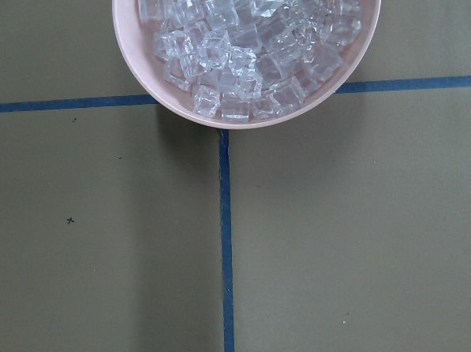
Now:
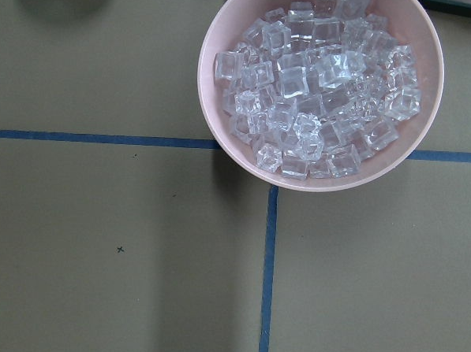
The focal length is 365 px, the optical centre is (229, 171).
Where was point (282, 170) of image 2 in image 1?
[223, 114]
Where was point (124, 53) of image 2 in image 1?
[51, 11]
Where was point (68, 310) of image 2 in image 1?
[23, 289]
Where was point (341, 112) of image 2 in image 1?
[278, 40]
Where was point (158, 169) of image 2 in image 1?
[100, 132]
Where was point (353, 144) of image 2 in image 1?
[295, 76]
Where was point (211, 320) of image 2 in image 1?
[172, 284]
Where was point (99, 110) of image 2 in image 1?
[31, 75]
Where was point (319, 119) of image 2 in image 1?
[255, 52]
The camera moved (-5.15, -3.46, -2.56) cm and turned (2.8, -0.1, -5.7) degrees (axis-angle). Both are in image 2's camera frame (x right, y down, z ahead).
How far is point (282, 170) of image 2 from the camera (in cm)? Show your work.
Match in image 1: (223, 114)
Lens distortion: small
Corrected for the turn = (223, 114) rotated by (-2.8, 0.1, 5.7) degrees = (228, 132)
Disparity in x = 228 − 282 = -54 px
Pixels from centre = 228 − 229 = -1 px
Depth = (focal length × move right − pixels from centre × move ahead) / disparity = (365 × (-5.15) − (-1) × (-2.56)) / (-54) = (-1879.75 − 2.56) / (-54) = -1882.31 / (-54) = 34.9 cm
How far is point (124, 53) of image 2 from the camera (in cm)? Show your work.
Match in image 1: (51, 11)
Lens distortion: small
Corrected for the turn = (51, 11) rotated by (-2.8, 0.1, 5.7) degrees = (71, 16)
Disparity in x = 71 − 124 = -53 px
Pixels from centre = 71 − 229 = -158 px
Depth = (focal length × move right − pixels from centre × move ahead) / disparity = (365 × (-5.15) − (-158) × (-2.56)) / (-53) = (-1879.75 − 404.48) / (-53) = -2284.23 / (-53) = 43.1 cm
